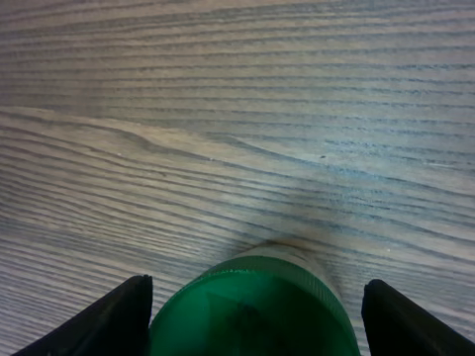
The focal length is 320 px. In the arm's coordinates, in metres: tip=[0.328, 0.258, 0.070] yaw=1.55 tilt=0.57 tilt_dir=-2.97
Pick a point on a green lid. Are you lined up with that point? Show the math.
Green lid: pixel (254, 311)
Spot straight below the gripper: (260, 294)
Gap right in the image ≈ 0.000 m
Gap up in the image ≈ -0.001 m
Image right, in the arm's axes = (cos(yaw), sin(yaw)) = (cos(1.55), sin(1.55)) = (0.021, 1.000)
Image up, in the arm's axes = (-sin(yaw), cos(yaw)) = (-1.000, 0.021)
Move = gap right × image right + gap up × image up = 0.000 × (0.021, 1.000) + (-0.001) × (-1.000, 0.021) = (0.001, 0.000) m
Goal = tip + move = (0.328, 0.258) + (0.001, 0.000) = (0.329, 0.258) m
Distance to move = √(0.001² + 0.000²) = 0.001 m
Lined up (within 0.02 m)? 0.001 < 0.02, so yes
